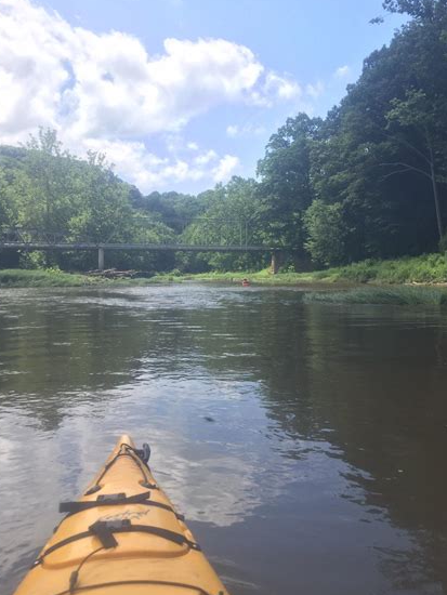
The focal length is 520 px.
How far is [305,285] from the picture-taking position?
44.6m

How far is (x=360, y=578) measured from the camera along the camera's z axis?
133 inches

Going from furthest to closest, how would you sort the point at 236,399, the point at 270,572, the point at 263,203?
the point at 263,203
the point at 236,399
the point at 270,572

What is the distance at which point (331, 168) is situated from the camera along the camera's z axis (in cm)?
4899

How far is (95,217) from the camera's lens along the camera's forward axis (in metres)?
74.3

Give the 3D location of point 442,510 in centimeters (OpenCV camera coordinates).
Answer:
(176, 171, 426)

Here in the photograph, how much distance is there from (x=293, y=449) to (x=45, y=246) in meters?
63.4

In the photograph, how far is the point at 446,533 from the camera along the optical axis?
390 cm

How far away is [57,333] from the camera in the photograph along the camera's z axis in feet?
47.2

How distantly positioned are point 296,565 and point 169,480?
167 centimetres

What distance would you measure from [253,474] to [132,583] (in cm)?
268

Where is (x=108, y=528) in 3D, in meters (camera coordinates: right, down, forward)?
(-0.62, 1.25, 2.86)

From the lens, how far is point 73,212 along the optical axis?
72165 mm

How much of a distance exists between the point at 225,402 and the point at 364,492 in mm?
3166

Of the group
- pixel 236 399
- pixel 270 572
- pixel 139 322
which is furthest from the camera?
pixel 139 322

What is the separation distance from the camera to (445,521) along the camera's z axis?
13.4 ft

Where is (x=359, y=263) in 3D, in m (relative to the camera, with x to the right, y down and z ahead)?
(12.04, -3.02, 46.10)

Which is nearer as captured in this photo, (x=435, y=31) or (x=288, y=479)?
(x=288, y=479)

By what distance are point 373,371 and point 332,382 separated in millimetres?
1116

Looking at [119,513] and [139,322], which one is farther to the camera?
[139,322]

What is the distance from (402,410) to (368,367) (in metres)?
2.72

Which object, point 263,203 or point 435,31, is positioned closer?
point 435,31

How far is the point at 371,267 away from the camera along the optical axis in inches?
1689
